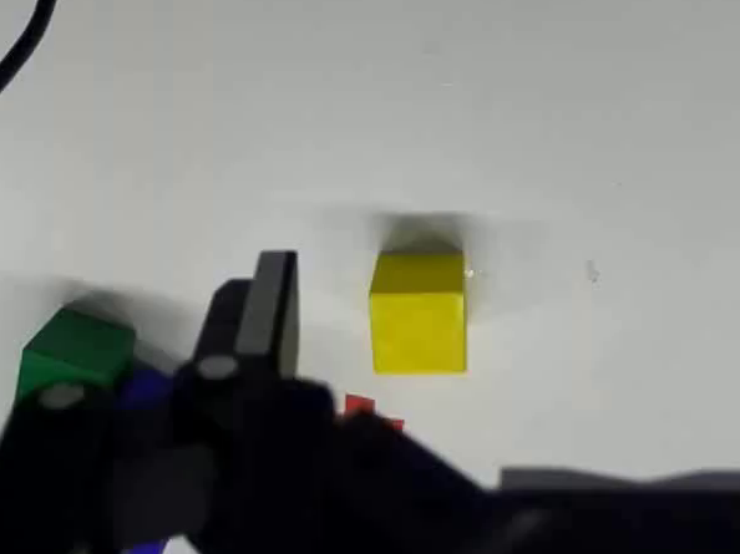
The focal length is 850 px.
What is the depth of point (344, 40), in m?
0.452
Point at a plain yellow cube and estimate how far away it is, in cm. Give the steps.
Position in the image: (419, 334)
Edge pixels: (417, 253), (417, 372)
Span in the image = 372 - 253 = 119 px
Real span ≈ 6.5 cm
Distance = focal length · real span / span in the image = 850 · 6.5 / 119 = 46.4 cm
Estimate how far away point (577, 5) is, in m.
0.432
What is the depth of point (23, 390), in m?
0.488
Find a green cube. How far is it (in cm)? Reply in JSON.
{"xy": [79, 350], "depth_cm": 49.4}
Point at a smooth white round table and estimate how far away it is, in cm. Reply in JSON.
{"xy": [608, 42], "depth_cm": 43.6}
